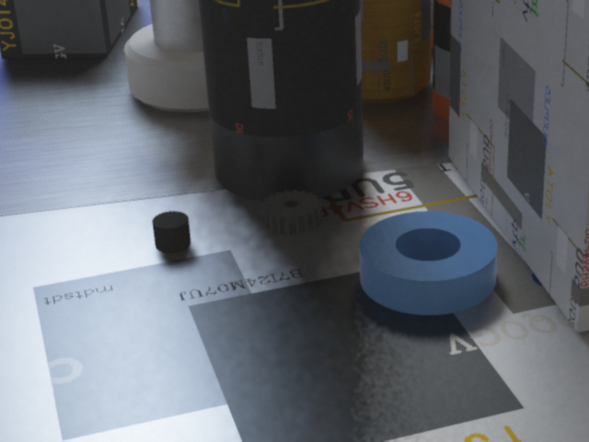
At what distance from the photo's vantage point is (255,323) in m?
0.568

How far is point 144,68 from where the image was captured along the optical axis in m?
0.779

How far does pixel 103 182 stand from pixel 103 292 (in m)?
0.120

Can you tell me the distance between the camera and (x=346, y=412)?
0.506 m

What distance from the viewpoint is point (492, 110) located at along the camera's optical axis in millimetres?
619

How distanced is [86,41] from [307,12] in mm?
296

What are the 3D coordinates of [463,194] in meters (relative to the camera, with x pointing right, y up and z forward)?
(0.094, 0.015, 0.669)

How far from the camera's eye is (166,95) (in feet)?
2.556

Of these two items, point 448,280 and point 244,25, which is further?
point 244,25

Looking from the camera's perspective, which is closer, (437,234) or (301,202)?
(437,234)

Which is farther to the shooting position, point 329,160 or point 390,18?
point 390,18

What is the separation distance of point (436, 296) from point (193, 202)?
0.175m

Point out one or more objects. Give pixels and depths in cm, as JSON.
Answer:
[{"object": "cap", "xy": [171, 232], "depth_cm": 62.3}]

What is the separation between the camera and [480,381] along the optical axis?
520 mm

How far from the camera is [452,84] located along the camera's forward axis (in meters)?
0.682

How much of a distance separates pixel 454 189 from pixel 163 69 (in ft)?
0.699

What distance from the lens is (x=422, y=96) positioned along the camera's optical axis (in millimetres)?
790

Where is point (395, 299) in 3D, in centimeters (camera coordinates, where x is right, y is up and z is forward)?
(4.8, -3.7, 56.9)
